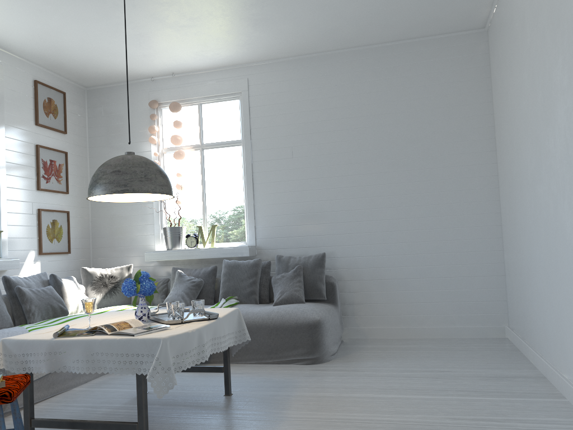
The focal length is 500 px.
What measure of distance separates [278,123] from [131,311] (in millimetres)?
3377

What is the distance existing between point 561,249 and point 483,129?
2785 millimetres

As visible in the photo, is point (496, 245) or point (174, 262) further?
point (174, 262)

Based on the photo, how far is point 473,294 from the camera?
5909 mm

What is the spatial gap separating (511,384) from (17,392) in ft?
11.5

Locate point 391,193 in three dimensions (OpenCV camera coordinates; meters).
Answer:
(1.32, -0.38, 6.19)

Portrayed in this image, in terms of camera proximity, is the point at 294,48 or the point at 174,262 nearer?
the point at 294,48

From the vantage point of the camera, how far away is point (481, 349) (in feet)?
17.1

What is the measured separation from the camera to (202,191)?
6869 mm

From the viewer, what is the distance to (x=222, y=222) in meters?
6.81

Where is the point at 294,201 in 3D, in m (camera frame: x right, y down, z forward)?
(0.10, -0.29, 6.49)

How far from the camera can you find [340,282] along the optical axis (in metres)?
6.31

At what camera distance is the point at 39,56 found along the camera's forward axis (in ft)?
20.0

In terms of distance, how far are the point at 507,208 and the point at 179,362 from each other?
405 centimetres

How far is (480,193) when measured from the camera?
5926mm

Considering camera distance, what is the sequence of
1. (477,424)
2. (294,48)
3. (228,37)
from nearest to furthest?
(477,424), (228,37), (294,48)

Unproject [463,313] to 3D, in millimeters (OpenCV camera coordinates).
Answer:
(2117, 1066, 5931)

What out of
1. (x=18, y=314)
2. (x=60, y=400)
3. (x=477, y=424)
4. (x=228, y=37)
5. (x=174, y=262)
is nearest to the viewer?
(x=477, y=424)

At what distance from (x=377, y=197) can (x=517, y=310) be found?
6.74 ft

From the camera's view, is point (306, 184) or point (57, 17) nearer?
point (57, 17)

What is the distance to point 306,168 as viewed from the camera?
6.47 meters

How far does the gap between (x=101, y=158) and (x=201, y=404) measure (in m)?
4.60

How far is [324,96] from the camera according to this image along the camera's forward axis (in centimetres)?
644
